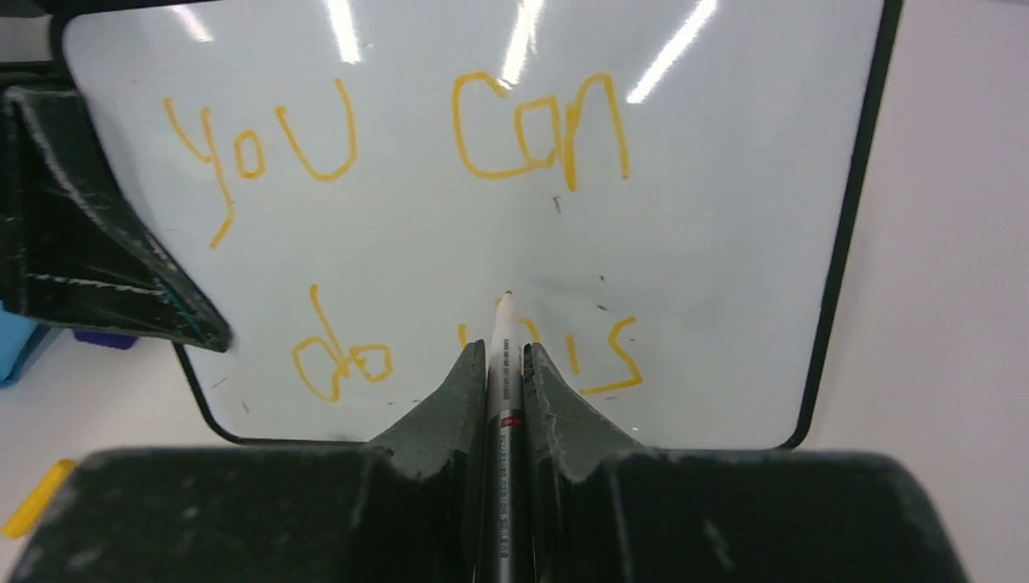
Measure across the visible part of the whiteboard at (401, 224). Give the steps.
Physical span: about 30.0 cm
Endpoints: (147, 224), (836, 224)
Span in the image = 836 - 147 = 689 px
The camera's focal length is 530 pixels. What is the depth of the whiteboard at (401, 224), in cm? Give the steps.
Depth = focal length * physical span / span in the image = 530 * 30.0 / 689 = 23.1 cm
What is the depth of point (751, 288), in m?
0.223
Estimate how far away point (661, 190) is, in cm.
20.9
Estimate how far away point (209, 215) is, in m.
0.237
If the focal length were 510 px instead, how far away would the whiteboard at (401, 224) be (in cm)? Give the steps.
Depth = focal length * physical span / span in the image = 510 * 30.0 / 689 = 22.2 cm
